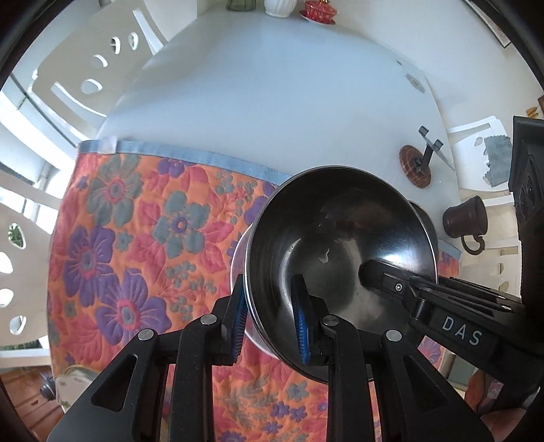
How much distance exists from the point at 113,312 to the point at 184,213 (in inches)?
6.53

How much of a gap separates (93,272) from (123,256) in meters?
0.060

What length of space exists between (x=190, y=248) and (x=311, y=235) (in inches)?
5.99

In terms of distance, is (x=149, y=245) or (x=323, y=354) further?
(x=149, y=245)

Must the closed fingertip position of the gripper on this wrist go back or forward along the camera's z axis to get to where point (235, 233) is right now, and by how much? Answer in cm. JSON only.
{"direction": "forward", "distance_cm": 11.5}

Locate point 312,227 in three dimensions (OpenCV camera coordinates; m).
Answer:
(0.030, 0.001, 0.144)

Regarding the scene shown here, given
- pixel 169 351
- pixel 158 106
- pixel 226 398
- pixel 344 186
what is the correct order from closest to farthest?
pixel 169 351 → pixel 344 186 → pixel 226 398 → pixel 158 106

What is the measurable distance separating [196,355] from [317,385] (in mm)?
260

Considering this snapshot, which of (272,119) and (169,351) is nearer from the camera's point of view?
(169,351)

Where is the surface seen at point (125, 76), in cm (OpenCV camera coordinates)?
(-30.7, -32.0, 27.5)

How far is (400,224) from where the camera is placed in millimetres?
125

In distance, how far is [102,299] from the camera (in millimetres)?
196

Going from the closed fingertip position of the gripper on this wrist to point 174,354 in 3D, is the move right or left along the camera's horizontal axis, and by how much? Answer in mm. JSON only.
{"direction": "left", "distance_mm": 35}

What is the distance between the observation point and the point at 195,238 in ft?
0.773

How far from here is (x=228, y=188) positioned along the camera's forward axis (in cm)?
25.7

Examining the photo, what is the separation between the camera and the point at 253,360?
0.711ft

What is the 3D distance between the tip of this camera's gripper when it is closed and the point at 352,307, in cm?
6.5

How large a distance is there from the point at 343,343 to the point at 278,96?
365mm

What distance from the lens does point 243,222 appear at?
0.821 ft

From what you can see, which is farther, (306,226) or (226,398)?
(226,398)

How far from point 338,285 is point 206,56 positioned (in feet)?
1.529

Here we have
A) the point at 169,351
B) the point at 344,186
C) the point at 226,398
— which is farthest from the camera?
the point at 226,398

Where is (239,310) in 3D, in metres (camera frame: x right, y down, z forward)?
(-0.013, 0.036, 0.085)

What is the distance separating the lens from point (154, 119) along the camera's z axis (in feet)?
0.867

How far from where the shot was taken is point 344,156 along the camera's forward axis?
305mm

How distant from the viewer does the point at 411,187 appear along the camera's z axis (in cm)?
32.4

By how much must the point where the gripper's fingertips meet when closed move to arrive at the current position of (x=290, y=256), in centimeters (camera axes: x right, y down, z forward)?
(1.4, -1.5, 0.9)
